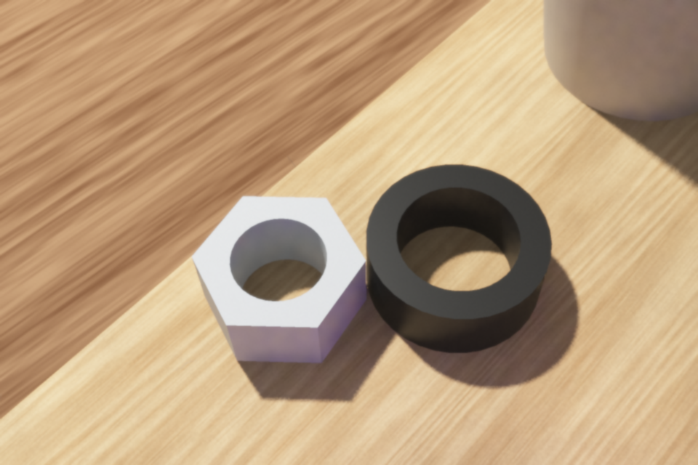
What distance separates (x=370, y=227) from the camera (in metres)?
0.232

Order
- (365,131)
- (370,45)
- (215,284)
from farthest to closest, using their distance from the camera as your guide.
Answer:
1. (370,45)
2. (365,131)
3. (215,284)

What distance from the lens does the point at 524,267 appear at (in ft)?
0.735

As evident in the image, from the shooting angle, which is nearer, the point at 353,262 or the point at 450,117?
the point at 353,262

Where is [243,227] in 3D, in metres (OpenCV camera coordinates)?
(-0.028, -0.001, 0.231)

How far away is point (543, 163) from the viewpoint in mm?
266

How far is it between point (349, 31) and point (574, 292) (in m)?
0.119

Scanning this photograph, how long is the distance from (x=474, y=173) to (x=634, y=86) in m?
0.059

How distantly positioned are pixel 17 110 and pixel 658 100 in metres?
0.199

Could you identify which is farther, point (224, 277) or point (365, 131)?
point (365, 131)

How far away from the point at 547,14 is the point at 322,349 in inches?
4.96

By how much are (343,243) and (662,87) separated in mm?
107

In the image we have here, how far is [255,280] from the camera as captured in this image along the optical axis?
24.6cm

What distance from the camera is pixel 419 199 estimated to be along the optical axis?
0.238m

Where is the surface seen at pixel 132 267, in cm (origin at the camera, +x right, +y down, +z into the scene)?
(-6.1, 1.0, 25.0)

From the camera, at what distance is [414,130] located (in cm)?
27.4

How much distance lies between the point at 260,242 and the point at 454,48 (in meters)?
0.102

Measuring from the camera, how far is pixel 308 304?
0.716ft

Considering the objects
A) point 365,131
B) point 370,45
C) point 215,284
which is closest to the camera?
point 215,284

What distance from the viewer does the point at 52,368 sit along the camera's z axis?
9.18 inches

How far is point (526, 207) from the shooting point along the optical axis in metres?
0.234

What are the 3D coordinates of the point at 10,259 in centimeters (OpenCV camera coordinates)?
(-9.6, 0.8, 25.2)
